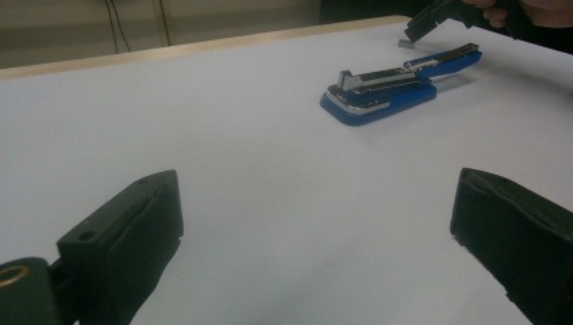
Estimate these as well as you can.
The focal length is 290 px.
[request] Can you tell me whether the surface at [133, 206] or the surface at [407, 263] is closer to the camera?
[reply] the surface at [133, 206]
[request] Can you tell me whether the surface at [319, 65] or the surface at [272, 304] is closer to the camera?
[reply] the surface at [272, 304]
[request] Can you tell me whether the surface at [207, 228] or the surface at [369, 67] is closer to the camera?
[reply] the surface at [207, 228]
